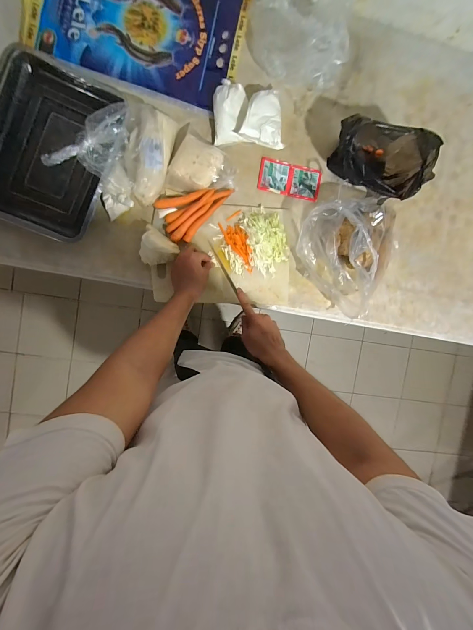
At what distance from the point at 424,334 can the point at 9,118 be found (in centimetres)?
110.0

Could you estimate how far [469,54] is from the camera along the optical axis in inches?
25.84

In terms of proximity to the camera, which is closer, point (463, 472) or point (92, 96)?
point (92, 96)

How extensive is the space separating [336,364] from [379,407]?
359 millimetres

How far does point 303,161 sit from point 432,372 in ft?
4.668

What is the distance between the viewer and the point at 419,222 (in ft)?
2.335

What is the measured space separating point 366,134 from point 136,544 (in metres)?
0.843

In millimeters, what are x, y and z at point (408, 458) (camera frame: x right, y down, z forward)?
(957, 789, 1559)

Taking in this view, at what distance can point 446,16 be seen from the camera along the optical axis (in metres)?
0.602

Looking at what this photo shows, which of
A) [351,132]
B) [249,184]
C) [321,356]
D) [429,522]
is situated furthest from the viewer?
[321,356]

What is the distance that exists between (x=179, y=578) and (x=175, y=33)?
2.903ft

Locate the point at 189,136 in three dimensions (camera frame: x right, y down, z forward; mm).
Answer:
(-103, -397, 593)

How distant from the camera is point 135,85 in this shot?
0.588m

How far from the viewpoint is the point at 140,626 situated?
134 millimetres

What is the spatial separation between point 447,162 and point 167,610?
97.1cm

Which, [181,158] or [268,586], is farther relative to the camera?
[181,158]

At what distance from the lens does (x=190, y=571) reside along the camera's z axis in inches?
6.10

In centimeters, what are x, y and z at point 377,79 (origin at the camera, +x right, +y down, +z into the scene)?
(35.2, -59.3, 66.9)

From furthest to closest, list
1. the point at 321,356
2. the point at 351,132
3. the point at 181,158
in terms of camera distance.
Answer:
the point at 321,356
the point at 181,158
the point at 351,132

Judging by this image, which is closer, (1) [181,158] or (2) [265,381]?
(2) [265,381]

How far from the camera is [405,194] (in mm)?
579

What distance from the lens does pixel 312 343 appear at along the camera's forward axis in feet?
4.762

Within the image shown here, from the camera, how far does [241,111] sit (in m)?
0.604
